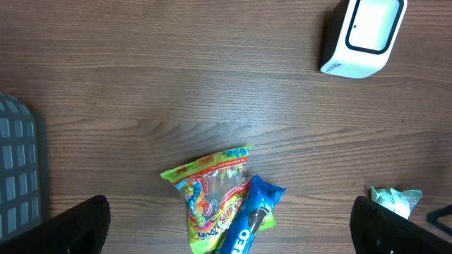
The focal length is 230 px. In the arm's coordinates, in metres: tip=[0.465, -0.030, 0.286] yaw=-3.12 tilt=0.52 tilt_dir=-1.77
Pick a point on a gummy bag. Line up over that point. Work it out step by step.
Gummy bag: at (210, 180)
Going straight down, the gripper lands at: (205, 158)
Offset right in the image ≈ 0.008 m
Offset up in the image ≈ -0.031 m
Image right, in the arm's axes = (cos(yaw), sin(yaw)) = (cos(-3.12), sin(-3.12)) = (-1.000, -0.022)
Image up, in the arm's axes = (-sin(yaw), cos(yaw)) = (0.022, -1.000)
Move = offset right · image right + offset up · image up = 0.008 · (-1.000, -0.022) + (-0.031) · (0.022, -1.000) = (-0.009, 0.031) m
Goal = tip + move = (0.465, -0.030) + (-0.009, 0.031) = (0.456, 0.001) m
Length of the move = √((-0.009)² + 0.031²) = 0.032 m
Lined up before moving (within 0.02 m)? 0.032 ≥ 0.02, so no
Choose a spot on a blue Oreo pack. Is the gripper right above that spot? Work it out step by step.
Blue Oreo pack: at (265, 193)
Going straight down, the gripper lands at: (205, 158)
Offset right in the image ≈ 0.090 m
Offset up in the image ≈ -0.052 m
Image right, in the arm's axes = (cos(yaw), sin(yaw)) = (cos(-3.12), sin(-3.12)) = (-1.000, -0.022)
Image up, in the arm's axes = (-sin(yaw), cos(yaw)) = (0.022, -1.000)
Move = offset right · image right + offset up · image up = 0.090 · (-1.000, -0.022) + (-0.052) · (0.022, -1.000) = (-0.091, 0.050) m
Goal = tip + move = (0.465, -0.030) + (-0.091, 0.050) = (0.374, 0.020) m
Length of the move = √((-0.091)² + 0.050²) = 0.104 m
Lined up (within 0.02 m)? 0.104 ≥ 0.02, so no
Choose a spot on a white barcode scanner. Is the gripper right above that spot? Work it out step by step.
White barcode scanner: at (364, 22)
Going straight down, the gripper lands at: (205, 158)
Offset right in the image ≈ 0.232 m
Offset up in the image ≈ 0.205 m
Image right, in the arm's axes = (cos(yaw), sin(yaw)) = (cos(-3.12), sin(-3.12)) = (-1.000, -0.022)
Image up, in the arm's axes = (-sin(yaw), cos(yaw)) = (0.022, -1.000)
Move = offset right · image right + offset up · image up = 0.232 · (-1.000, -0.022) + 0.205 · (0.022, -1.000) = (-0.227, -0.210) m
Goal = tip + move = (0.465, -0.030) + (-0.227, -0.210) = (0.238, -0.240) m
Length of the move = √((-0.227)² + (-0.210)²) = 0.309 m
Lined up (within 0.02 m)? 0.309 ≥ 0.02, so no
